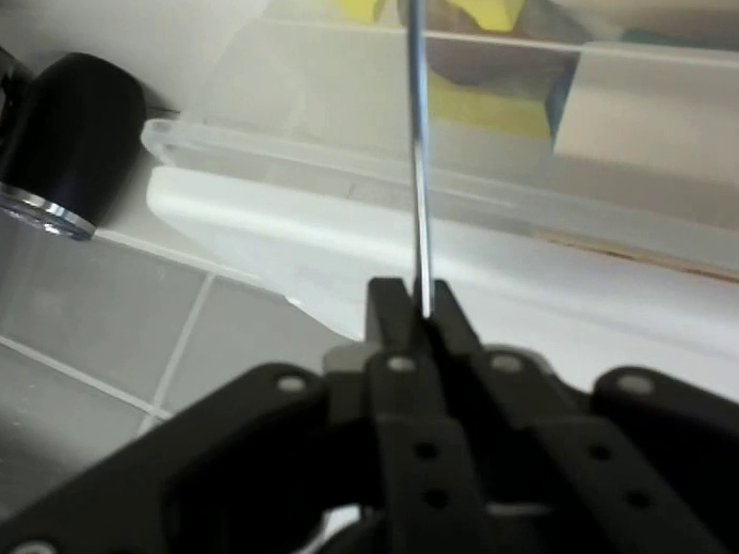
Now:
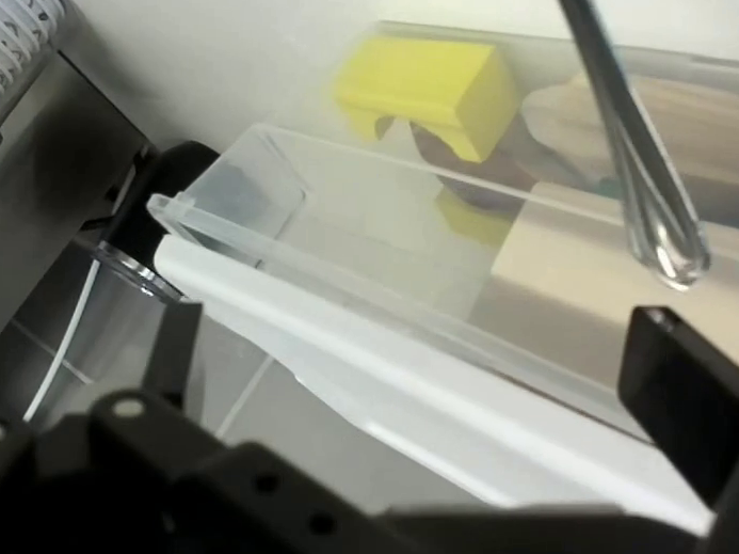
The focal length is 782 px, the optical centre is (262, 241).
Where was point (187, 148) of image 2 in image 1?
[74, 62]
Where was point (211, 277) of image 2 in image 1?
[238, 206]
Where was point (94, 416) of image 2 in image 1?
on the gripper
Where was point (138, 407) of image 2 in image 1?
on the gripper
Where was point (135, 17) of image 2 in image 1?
out of view
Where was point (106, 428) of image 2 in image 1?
on the gripper
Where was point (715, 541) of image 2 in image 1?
on the gripper
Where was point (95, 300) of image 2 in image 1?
out of view
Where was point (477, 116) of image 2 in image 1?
out of view
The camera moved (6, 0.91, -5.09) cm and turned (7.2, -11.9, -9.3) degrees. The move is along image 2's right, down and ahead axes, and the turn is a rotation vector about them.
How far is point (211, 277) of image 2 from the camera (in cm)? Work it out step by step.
In image 1: (238, 206)
Lens distortion: small
With the camera's turn undone = (238, 206) rotated by (-7.2, 11.9, 9.3) degrees = (400, 314)
Shift in x = 400 - 211 = 189 px
Pixels from centre = 400 - 262 = 138 px
Depth = (focal length * move right - pixels from centre * move ahead) / shift = (782 * 6 - 138 * (-5.09)) / 189 = (4692 - (-702.42)) / 189 = 5394.42 / 189 = 28.5 cm
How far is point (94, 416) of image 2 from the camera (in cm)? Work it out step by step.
In image 1: it moves with the camera, so can't triangulate
Depth ~ 11.3 cm
